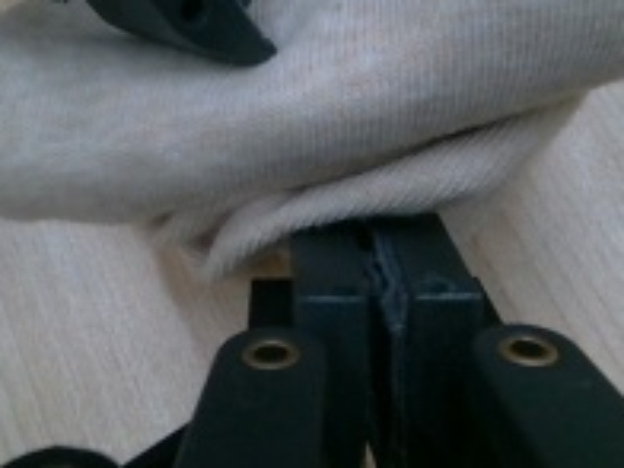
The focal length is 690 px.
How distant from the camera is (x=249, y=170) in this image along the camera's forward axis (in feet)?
0.243

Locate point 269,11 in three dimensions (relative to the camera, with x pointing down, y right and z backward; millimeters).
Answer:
(-26, -5, -80)

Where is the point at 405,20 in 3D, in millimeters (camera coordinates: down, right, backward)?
(-21, 9, -68)

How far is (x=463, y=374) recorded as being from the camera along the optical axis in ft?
0.205

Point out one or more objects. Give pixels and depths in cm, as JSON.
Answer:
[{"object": "sock", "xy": [370, 49], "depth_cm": 6.9}]

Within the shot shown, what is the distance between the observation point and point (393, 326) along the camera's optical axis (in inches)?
2.51

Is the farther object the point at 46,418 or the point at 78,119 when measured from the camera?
the point at 46,418

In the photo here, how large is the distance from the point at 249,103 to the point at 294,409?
3.3cm

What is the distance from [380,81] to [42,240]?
0.246 ft

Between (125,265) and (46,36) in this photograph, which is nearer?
(46,36)

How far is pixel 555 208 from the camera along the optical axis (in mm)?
112

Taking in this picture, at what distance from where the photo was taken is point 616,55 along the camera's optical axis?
0.221ft

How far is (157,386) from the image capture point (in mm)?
110

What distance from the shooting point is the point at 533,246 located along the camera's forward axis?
111mm

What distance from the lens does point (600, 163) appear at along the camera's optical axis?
0.114 m

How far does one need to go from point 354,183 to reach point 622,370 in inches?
2.36
